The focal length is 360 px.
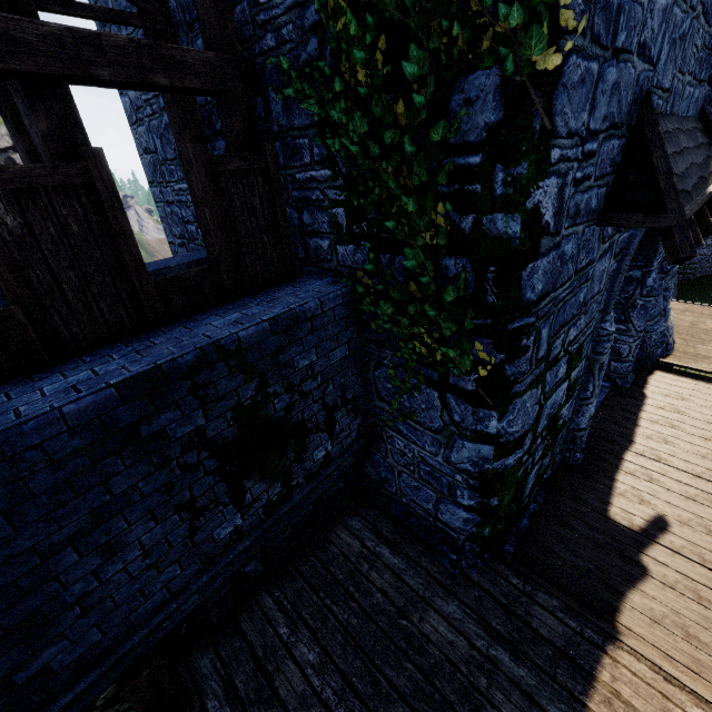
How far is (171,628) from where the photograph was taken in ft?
12.9

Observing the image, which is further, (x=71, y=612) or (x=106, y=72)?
(x=106, y=72)

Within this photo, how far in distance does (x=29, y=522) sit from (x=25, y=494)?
24 centimetres

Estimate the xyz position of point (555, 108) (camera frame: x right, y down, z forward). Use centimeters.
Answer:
(155, -192, 276)

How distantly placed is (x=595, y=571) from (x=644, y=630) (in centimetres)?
76

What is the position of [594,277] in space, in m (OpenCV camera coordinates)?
(3.22, -1.06, 4.80)

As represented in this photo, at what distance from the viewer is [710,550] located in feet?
17.1

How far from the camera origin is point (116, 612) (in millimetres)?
3320

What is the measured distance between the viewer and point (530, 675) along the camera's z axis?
4078 mm

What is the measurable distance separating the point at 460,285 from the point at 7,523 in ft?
13.6

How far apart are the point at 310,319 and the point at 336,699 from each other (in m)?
4.36

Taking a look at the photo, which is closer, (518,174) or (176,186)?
(518,174)

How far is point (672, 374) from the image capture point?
9.09m

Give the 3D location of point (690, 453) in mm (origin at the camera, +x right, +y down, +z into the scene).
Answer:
(6405, 1865, 6820)

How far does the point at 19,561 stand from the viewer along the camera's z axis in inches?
104

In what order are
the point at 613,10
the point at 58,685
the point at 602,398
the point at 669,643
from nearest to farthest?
1. the point at 613,10
2. the point at 58,685
3. the point at 669,643
4. the point at 602,398

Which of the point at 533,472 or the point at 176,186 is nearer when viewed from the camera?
the point at 533,472

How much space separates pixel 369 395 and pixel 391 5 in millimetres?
4382

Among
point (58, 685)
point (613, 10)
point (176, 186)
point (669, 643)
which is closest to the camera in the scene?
point (613, 10)

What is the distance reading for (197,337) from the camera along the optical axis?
3541mm

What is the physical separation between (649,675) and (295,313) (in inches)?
224

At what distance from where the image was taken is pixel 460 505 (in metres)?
5.00

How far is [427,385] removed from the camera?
4.53m
